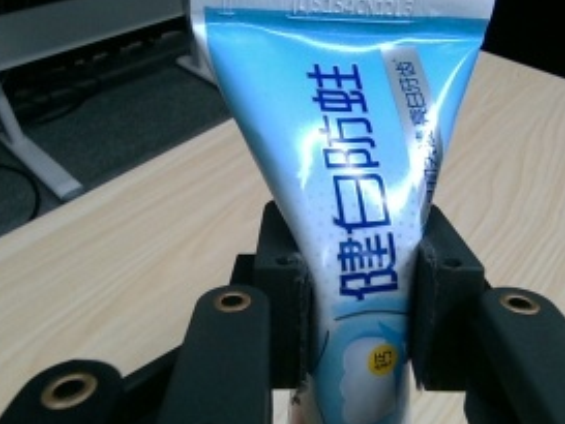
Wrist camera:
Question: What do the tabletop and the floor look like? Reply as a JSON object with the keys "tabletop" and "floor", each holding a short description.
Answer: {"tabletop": "light wood grain", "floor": "dark grey"}

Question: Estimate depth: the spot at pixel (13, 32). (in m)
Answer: 1.363 meters

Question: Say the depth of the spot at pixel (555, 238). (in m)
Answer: 0.333 meters

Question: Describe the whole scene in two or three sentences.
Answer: A black gripper holds a shiny blue and white toothpaste tube with dark blue Chinese lettering between its two jaws. Below it is a light wood-grain tabletop. In the background are a dark grey floor, a pale metal furniture leg and a dark cable.

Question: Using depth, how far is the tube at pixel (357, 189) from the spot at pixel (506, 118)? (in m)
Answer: 0.442 meters

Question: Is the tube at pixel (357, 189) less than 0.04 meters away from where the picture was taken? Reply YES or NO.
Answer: NO

